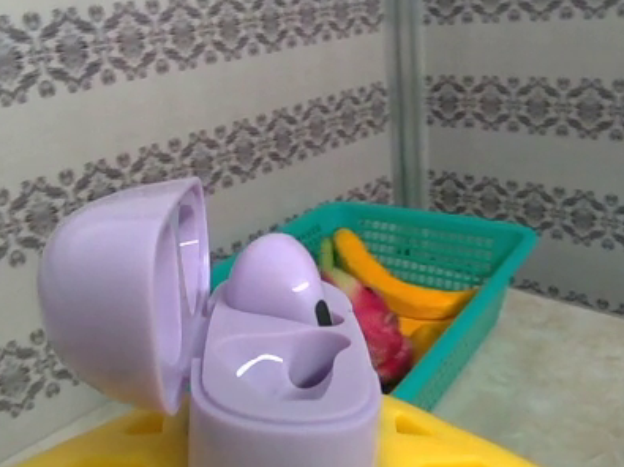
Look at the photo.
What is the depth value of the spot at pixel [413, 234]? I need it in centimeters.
Looks like 73.2cm.
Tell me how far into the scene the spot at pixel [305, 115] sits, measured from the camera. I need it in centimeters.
That's 74.6cm.
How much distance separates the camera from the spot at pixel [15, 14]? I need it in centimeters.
I'd estimate 47.8cm.
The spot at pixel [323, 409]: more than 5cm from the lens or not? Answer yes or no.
yes
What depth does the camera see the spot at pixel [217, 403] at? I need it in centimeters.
About 6.0cm from the camera.
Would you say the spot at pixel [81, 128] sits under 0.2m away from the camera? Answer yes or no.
no
